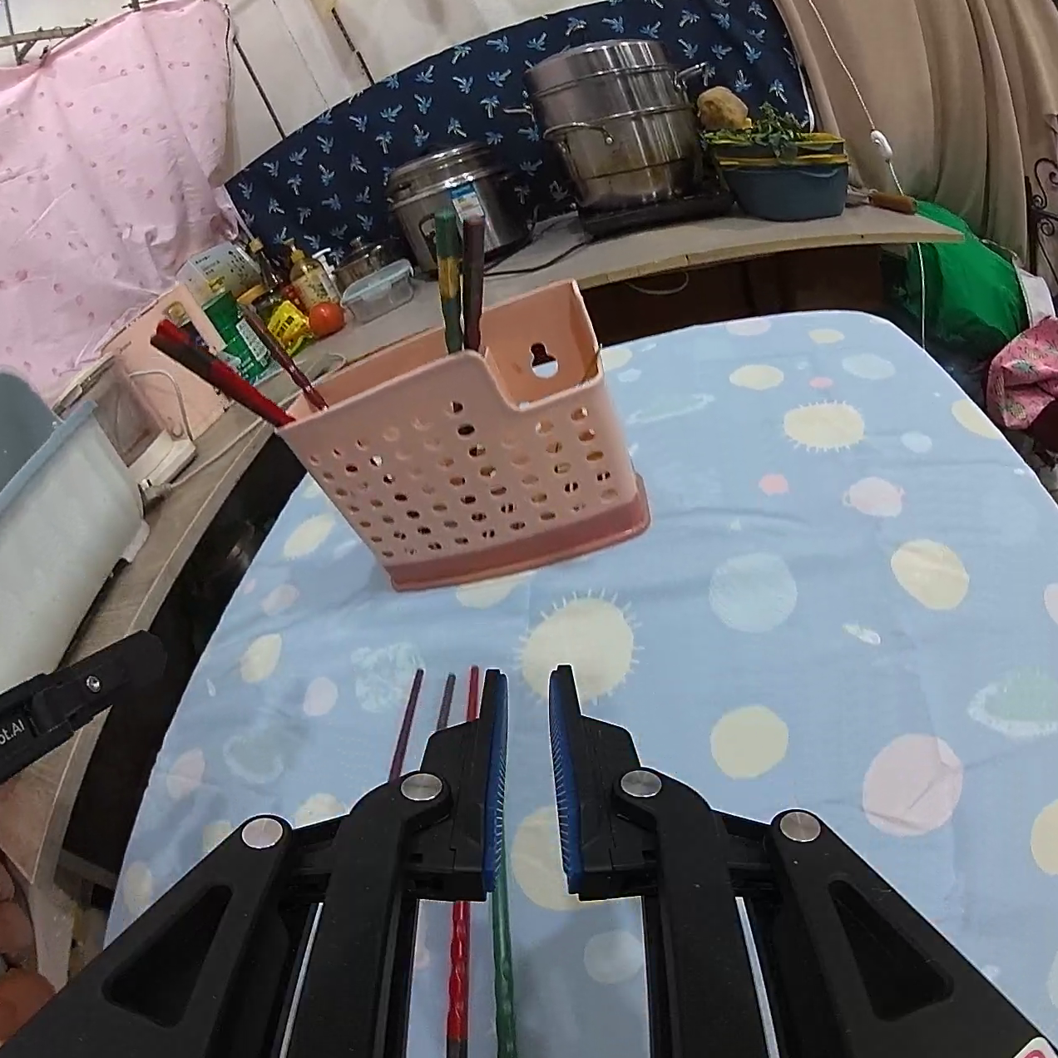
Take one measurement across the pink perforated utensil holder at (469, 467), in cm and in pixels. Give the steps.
Actual size ≈ 15.8 cm
Opposite edges: (419, 334), (503, 573)
Size in the image = √((503 − 419)² + (573 − 334)²) = 253 px
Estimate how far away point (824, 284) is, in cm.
66.6
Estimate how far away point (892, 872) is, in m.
0.134
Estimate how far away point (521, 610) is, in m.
0.302
